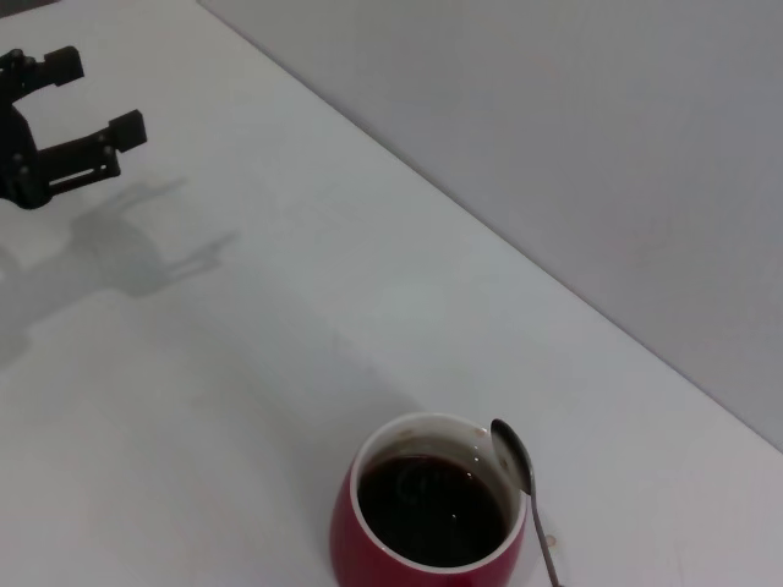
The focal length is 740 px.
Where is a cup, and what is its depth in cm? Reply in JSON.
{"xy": [362, 561], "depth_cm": 33.2}
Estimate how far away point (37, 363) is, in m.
0.447
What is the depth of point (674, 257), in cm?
45.4
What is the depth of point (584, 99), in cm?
44.2
